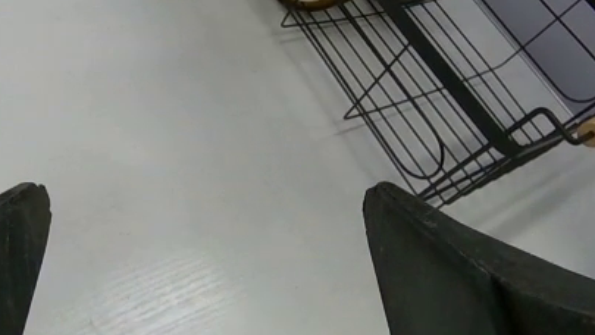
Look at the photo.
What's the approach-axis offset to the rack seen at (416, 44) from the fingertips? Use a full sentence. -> The remaining forward travel before the fingers are even with the rack seen at (416, 44) is 24.2 cm.
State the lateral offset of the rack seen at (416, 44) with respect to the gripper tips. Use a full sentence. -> In the left-right direction, the rack seen at (416, 44) is displaced from the claw by 15.0 cm right.
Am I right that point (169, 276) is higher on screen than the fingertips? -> No.
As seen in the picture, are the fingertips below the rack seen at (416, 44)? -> Yes.
